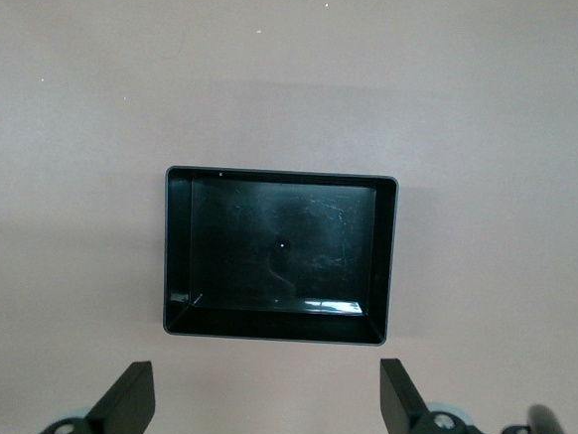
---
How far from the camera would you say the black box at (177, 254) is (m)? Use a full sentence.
Relative to the camera, the black box at (177, 254) sits at a depth of 0.586 meters.
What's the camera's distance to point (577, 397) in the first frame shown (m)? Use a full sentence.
Looking through the camera, point (577, 397) in the first frame shown is about 0.638 meters away.
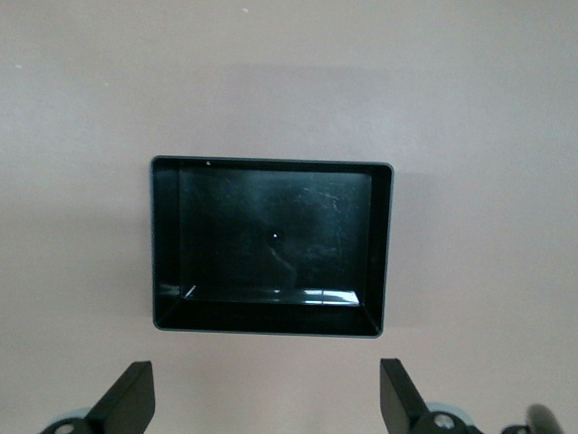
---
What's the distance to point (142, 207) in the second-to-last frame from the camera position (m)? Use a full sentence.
The range from the camera to point (142, 207) in the second-to-last frame is 0.646 meters.
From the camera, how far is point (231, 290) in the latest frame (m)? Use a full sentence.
The scene depth at point (231, 290) in the latest frame is 0.633 meters.
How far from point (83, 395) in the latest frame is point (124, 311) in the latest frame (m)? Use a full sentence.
The 3D distance between point (124, 311) in the latest frame and point (83, 395) in the latest frame comes to 0.177 meters.
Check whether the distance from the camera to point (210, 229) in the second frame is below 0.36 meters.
No
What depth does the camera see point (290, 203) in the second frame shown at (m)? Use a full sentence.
Point (290, 203) in the second frame shown lies at roughly 0.612 meters from the camera.
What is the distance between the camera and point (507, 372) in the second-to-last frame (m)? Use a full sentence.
From the lens, point (507, 372) in the second-to-last frame is about 0.640 meters away.
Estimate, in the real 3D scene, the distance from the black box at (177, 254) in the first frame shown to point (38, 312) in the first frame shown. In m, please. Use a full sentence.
A straight line from the black box at (177, 254) in the first frame shown to point (38, 312) in the first frame shown would be 0.300 meters long.
